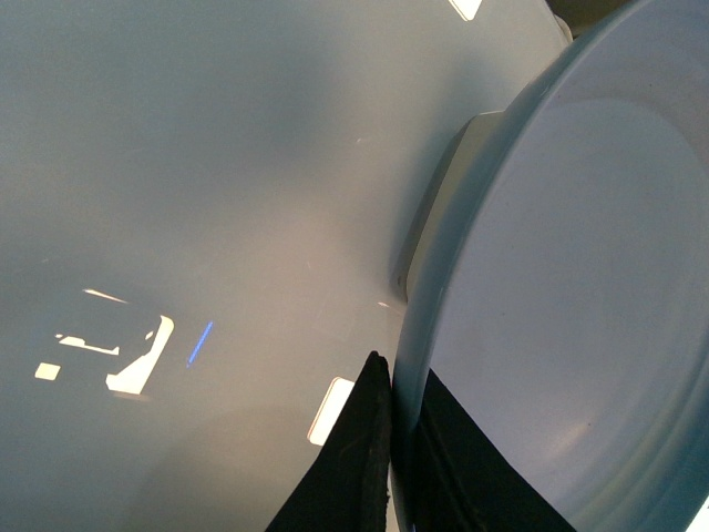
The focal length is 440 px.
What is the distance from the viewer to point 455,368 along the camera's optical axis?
12.3 centimetres

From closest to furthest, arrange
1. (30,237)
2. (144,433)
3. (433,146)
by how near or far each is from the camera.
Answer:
(30,237), (144,433), (433,146)

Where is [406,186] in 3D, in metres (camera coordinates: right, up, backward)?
(0.057, 0.094, -0.486)

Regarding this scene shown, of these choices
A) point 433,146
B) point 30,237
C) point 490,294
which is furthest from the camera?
point 433,146

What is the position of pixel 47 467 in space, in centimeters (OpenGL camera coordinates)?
(-22.4, -14.2, -32.0)

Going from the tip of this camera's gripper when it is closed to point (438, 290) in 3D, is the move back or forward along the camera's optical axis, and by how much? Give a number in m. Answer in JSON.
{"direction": "back", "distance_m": 0.023}

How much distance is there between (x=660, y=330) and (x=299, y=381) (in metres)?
0.329

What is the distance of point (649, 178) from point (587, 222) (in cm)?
3.2

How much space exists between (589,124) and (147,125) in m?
0.307

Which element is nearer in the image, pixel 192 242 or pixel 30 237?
pixel 30 237

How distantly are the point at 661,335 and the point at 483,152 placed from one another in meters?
0.146

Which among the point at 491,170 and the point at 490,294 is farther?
the point at 490,294

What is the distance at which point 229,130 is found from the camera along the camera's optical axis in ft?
1.195

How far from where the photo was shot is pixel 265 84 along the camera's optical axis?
1.235 ft

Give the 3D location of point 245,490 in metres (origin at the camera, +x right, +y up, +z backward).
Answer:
(-0.104, -0.209, -0.422)

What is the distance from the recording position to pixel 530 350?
0.137 m

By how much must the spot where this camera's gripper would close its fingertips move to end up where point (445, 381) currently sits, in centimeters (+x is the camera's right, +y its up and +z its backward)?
(1.6, -0.9, -2.0)

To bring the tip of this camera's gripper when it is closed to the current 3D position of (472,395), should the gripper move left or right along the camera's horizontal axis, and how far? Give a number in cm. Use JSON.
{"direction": "right", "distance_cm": 2.6}

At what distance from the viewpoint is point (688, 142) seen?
14.8cm

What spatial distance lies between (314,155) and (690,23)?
12.99 inches

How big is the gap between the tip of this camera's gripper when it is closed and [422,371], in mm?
20

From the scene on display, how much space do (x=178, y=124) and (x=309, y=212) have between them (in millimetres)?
135

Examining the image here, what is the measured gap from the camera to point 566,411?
158 millimetres

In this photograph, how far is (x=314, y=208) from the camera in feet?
1.383

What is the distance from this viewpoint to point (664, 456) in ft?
0.605

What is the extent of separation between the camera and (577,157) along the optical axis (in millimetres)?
126

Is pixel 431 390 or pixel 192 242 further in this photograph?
pixel 192 242
